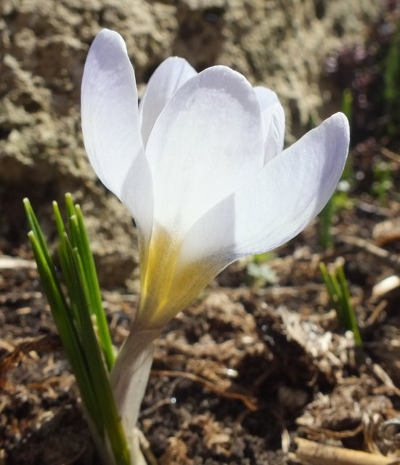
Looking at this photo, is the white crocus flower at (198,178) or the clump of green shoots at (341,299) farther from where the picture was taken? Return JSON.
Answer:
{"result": "clump of green shoots"}
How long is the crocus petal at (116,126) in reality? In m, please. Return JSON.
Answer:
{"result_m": 0.036}
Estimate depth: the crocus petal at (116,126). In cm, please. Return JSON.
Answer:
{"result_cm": 14.0}
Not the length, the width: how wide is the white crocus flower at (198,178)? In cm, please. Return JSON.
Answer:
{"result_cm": 4.2}
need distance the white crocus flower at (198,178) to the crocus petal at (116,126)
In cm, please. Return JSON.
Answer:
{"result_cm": 1.7}
